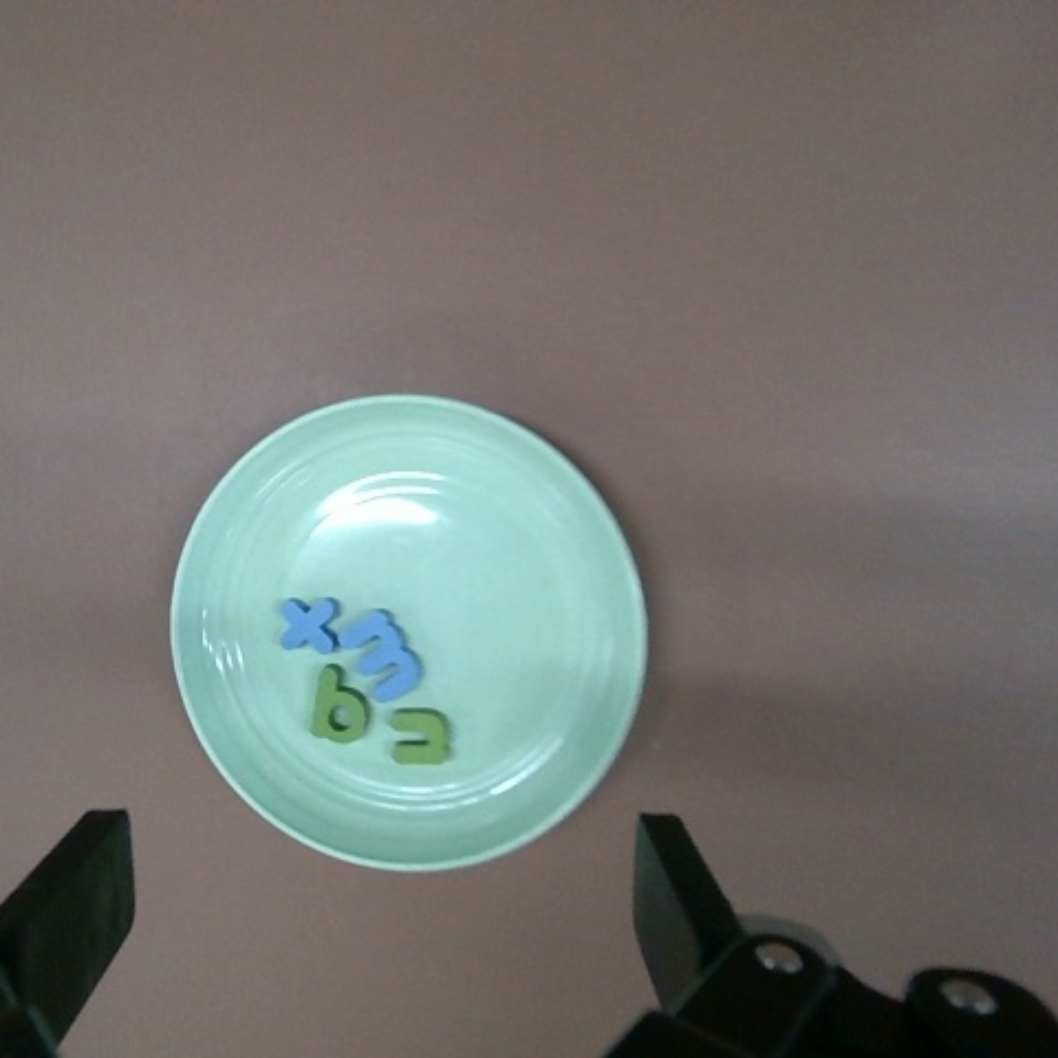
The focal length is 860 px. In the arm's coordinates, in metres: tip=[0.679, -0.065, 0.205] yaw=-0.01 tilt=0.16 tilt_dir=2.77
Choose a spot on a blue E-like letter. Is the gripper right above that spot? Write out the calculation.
Blue E-like letter: pixel (386, 649)
Going straight down, the gripper lands at: (485, 665)
Error right in the image ≈ -0.042 m
Error up in the image ≈ 0.008 m
Image right, in the arm's axes = (cos(yaw), sin(yaw)) = (cos(-0.01), sin(-0.01)) = (1.000, -0.010)
Image up, in the arm's axes = (-sin(yaw), cos(yaw)) = (0.010, 1.000)
Move = error right · image right + error up · image up = -0.042 · (1.000, -0.010) + 0.008 · (0.010, 1.000) = (-0.042, 0.008) m
Goal = tip + move = (0.679, -0.065) + (-0.042, 0.008) = (0.637, -0.057) m
Distance to move = √((-0.042)² + 0.008²) = 0.043 m
Lined up (within 0.02 m)? 0.043 ≥ 0.02, so no
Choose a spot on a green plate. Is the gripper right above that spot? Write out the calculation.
Green plate: pixel (589, 662)
Going straight down, the gripper lands at: (485, 665)
Error right in the image ≈ 0.045 m
Error up in the image ≈ 0.002 m
Image right, in the arm's axes = (cos(yaw), sin(yaw)) = (cos(-0.01), sin(-0.01)) = (1.000, -0.010)
Image up, in the arm's axes = (-sin(yaw), cos(yaw)) = (0.010, 1.000)
Move = error right · image right + error up · image up = 0.045 · (1.000, -0.010) + 0.002 · (0.010, 1.000) = (0.045, 0.002) m
Goal = tip + move = (0.679, -0.065) + (0.045, 0.002) = (0.724, -0.063) m
Distance to move = √(0.045² + 0.002²) = 0.045 m
Lined up (within 0.02 m)? 0.045 ≥ 0.02, so no
